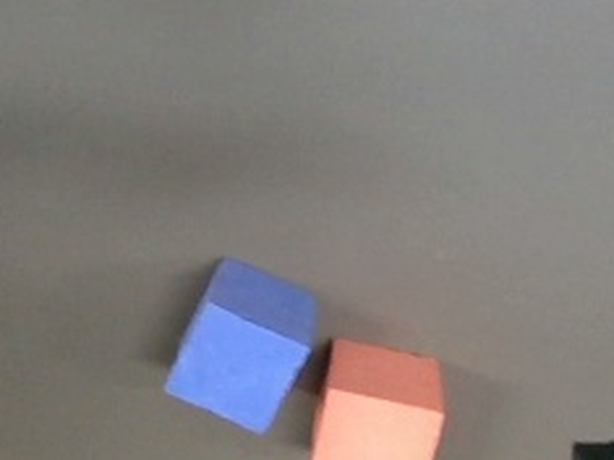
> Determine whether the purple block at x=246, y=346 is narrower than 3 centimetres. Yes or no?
No
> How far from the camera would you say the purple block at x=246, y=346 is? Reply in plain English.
The purple block at x=246, y=346 is at a depth of 52.6 centimetres.
